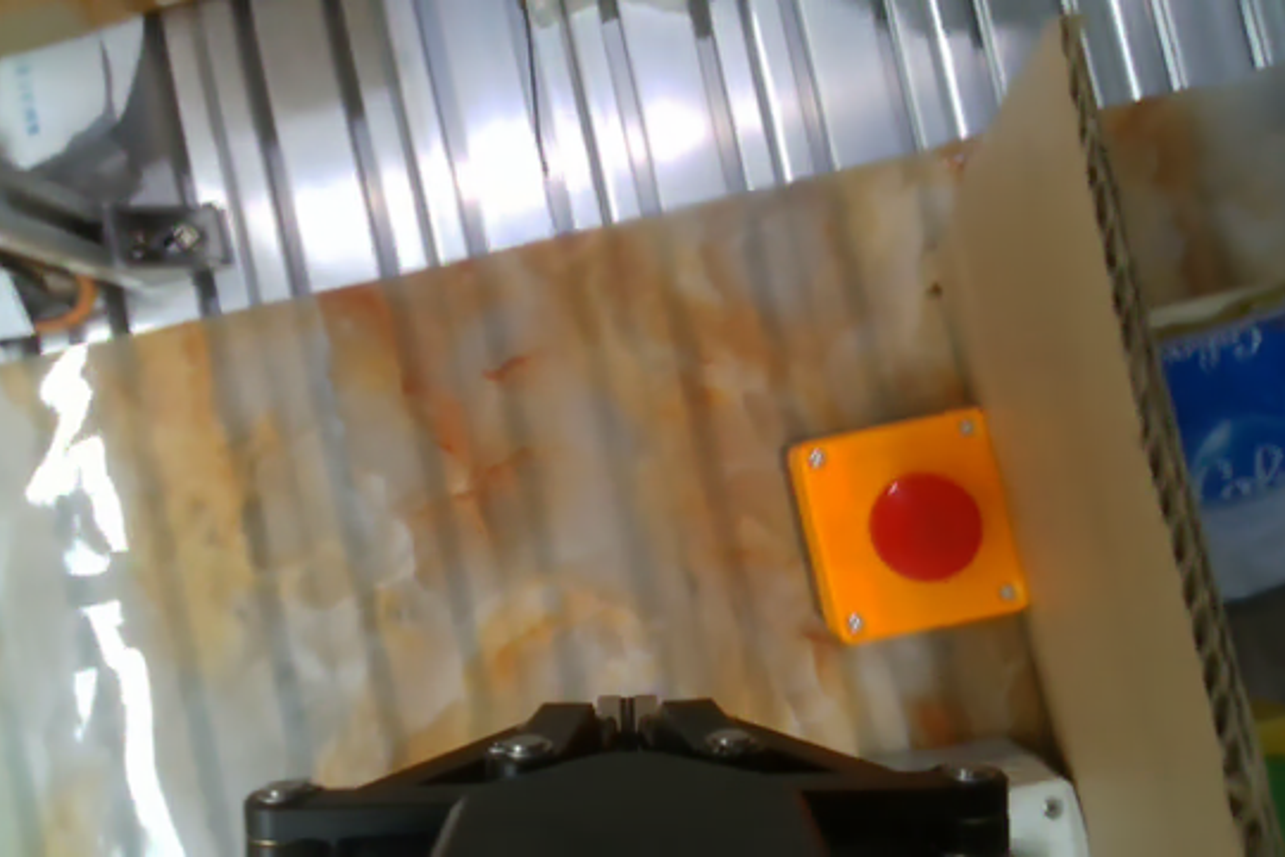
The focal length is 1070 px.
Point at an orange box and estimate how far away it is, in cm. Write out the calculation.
Pixel: (895, 484)
Endpoints: (886, 427), (929, 629)
Apparent size = √((929 - 886)² + (629 - 427)²) = 207 px
Physical size ≈ 7.8 cm
Depth = focal length × physical size / apparent size = 1070 × 7.8 / 207 = 40.3 cm
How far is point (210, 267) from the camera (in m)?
0.47
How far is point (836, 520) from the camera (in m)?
0.41
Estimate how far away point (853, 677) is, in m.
0.47
